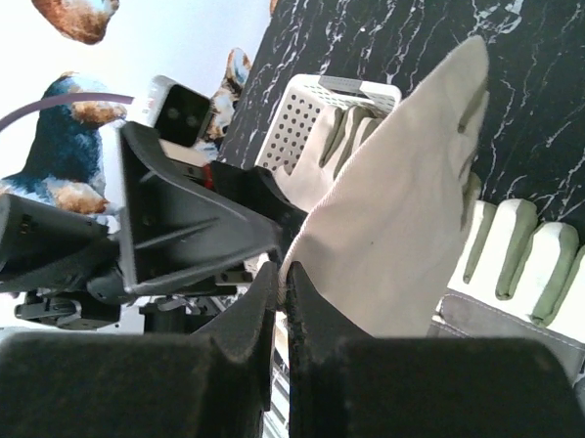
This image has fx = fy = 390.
Based on this photo, what's the distance between point (427, 63) and the stowed glove at (341, 138)? Answer: roughly 14.1 centimeters
Find the distance between the stowed glove at (341, 138) and the camera. Answer: Close to 48.1 centimeters.
How much is the distance from point (487, 315) to point (137, 29)? Answer: Somewhere around 75.2 centimeters.
Camera distance of point (487, 315)? Answer: 35.3 centimeters or so.
Depth of point (67, 262) from the viewer? Answer: 25.8 centimeters or so.
Depth to point (277, 98), please. Answer: 71.1 centimeters, roughly.
Is point (162, 110) nearer the camera than point (497, 192) is? Write 1 for yes and 0 for no. Answer: 1
